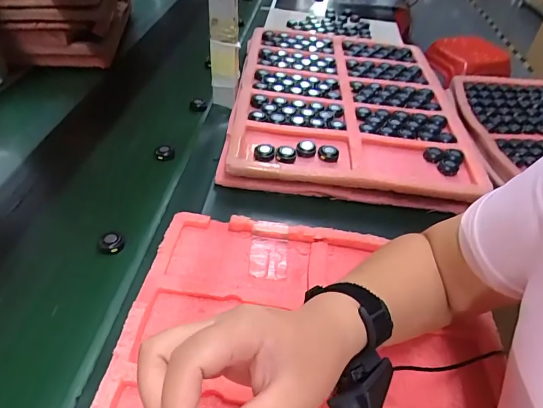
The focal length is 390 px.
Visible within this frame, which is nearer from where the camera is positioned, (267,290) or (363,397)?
(363,397)

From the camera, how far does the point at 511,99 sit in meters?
0.972

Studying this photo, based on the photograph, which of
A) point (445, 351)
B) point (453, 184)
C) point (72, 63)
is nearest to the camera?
point (445, 351)

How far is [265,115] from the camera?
63.6 centimetres

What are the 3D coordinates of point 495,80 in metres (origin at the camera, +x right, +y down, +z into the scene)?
(0.589, -0.324, 1.023)

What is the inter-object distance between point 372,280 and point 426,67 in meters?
0.621

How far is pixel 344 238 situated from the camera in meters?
0.485

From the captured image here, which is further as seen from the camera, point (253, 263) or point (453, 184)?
point (453, 184)

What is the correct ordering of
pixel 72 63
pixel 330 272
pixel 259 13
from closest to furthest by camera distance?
pixel 330 272, pixel 72 63, pixel 259 13

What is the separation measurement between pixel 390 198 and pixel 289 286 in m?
0.222

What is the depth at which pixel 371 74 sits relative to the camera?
78.6 centimetres

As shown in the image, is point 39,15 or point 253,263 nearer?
point 253,263

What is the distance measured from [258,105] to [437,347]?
446mm

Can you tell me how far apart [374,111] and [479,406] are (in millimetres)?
468

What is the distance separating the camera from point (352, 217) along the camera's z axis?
56.8 centimetres

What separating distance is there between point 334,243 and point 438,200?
18.7 cm

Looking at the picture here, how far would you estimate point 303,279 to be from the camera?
449 mm

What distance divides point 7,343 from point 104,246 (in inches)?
5.44

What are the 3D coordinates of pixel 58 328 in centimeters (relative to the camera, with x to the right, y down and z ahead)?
(-23.9, 13.9, 43.5)

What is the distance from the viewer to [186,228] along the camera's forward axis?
48.1 cm

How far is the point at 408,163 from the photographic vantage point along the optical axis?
59.1 centimetres

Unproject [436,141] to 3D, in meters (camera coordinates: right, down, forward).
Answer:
(0.267, -0.100, 0.628)

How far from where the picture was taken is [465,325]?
1.335ft
